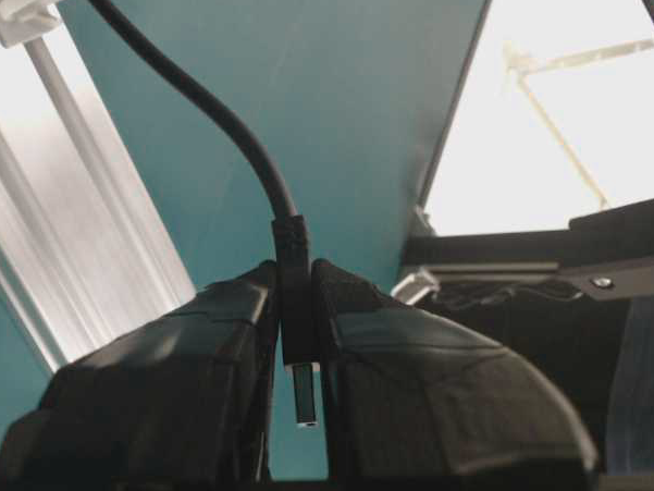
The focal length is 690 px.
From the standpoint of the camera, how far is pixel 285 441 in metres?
0.347

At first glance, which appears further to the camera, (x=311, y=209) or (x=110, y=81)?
(x=311, y=209)

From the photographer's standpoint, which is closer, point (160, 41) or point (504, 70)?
point (160, 41)

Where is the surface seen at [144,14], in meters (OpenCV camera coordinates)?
(-0.079, -0.100, 0.297)

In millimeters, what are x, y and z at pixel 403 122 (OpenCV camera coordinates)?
(47, -75, 425)

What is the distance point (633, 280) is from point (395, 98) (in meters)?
0.177

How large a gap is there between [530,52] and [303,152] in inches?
10.61

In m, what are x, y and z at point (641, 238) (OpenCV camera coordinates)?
(0.137, -0.003, 0.305)

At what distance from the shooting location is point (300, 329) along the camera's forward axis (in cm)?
15.7

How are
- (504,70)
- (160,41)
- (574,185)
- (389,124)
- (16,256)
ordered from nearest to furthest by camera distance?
(16,256)
(160,41)
(389,124)
(504,70)
(574,185)

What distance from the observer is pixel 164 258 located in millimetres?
268

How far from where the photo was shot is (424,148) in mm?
440

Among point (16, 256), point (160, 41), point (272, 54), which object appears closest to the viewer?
point (16, 256)

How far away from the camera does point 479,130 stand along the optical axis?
48.7 centimetres

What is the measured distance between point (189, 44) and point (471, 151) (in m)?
0.233

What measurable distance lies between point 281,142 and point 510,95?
0.241 metres

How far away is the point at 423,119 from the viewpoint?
440mm

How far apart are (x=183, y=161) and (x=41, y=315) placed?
10.1cm

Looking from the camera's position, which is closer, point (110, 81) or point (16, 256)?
point (16, 256)

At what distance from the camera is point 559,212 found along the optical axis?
570 mm

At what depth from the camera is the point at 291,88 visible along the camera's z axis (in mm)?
359

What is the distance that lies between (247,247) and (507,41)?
29.6 cm

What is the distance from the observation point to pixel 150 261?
0.264 metres
